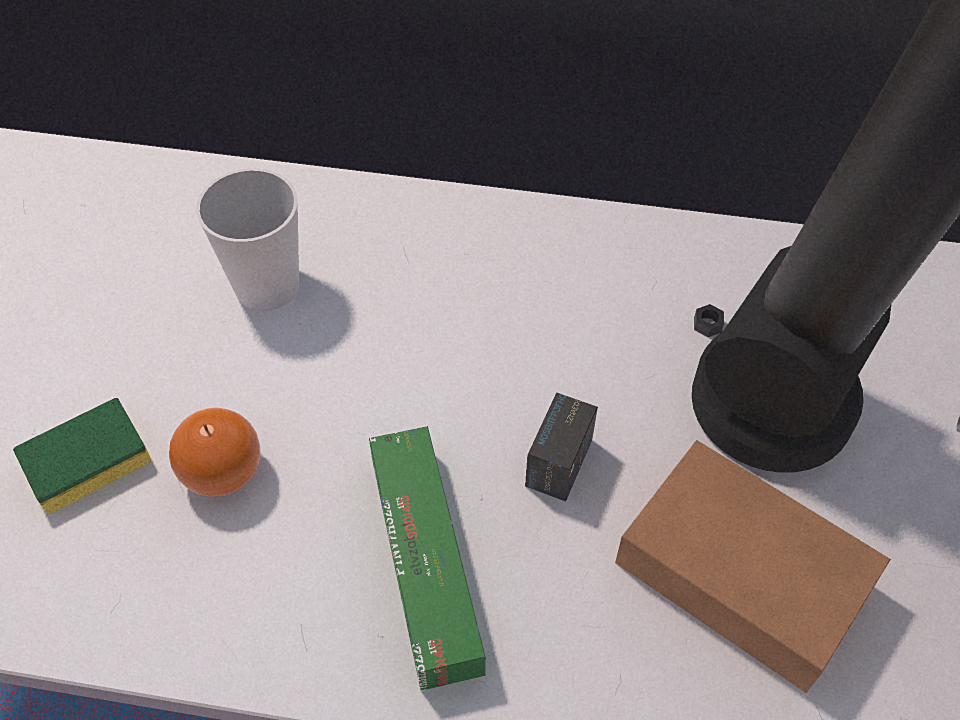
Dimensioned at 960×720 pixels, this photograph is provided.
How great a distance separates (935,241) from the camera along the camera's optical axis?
71.6 centimetres

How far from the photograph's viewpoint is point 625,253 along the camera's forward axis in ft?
3.505

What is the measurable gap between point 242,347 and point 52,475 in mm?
202

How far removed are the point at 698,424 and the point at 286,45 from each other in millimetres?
710

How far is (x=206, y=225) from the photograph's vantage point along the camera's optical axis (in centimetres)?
96.0

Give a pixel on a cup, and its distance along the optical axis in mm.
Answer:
(252, 215), 1012 mm

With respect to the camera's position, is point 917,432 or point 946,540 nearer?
point 946,540

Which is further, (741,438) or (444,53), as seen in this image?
(444,53)

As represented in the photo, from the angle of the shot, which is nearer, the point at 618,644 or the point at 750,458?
the point at 618,644

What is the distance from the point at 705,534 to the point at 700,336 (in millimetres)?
236

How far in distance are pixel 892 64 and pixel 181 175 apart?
0.782m

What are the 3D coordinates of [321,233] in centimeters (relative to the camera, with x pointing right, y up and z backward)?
(-15.9, 12.7, -108.2)

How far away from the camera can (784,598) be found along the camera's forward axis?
0.806 m

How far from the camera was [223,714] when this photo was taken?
81.7 centimetres

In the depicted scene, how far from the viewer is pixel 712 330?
3.285 ft

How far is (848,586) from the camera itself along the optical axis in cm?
81.2

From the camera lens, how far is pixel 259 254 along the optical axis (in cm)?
94.6

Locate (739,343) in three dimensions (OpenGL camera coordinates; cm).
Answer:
(20.1, 1.3, -83.8)
